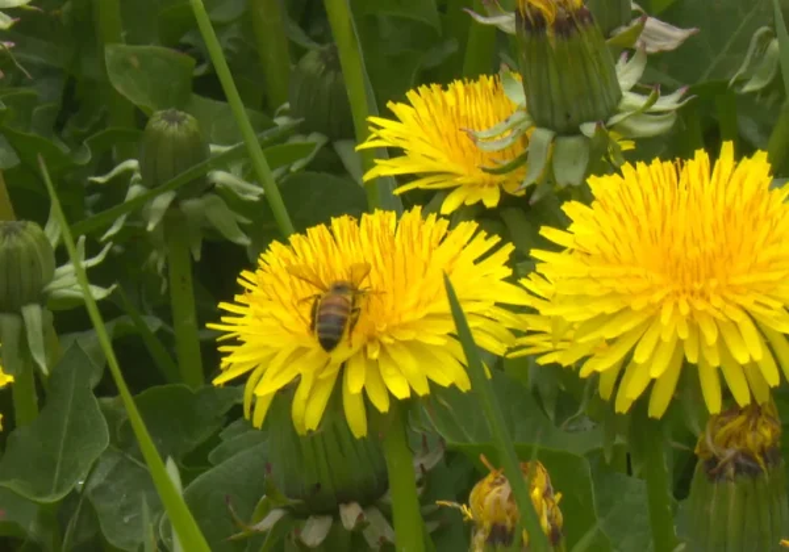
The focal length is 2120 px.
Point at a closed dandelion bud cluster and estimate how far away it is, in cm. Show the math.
Position in the image: (321, 93)
Edge pixels: (310, 50), (332, 138)
Apparent size = sqrt((332 - 310)**2 + (138 - 50)**2) = 91 px
True size ~ 1.6 cm
Distance from the camera = focal length * true size / apparent size = 2120 * 1.6 / 91 = 37.3 cm
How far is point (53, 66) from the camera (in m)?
0.448
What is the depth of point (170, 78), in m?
0.410
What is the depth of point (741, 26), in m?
0.415
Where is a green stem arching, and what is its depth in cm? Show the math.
Position in the image: (183, 300)
Edge pixels: (172, 209), (193, 388)
Apparent size = sqrt((193 - 172)**2 + (388 - 209)**2) = 180 px
True size ~ 3.1 cm
Distance from the camera = focal length * true size / apparent size = 2120 * 3.1 / 180 = 36.5 cm
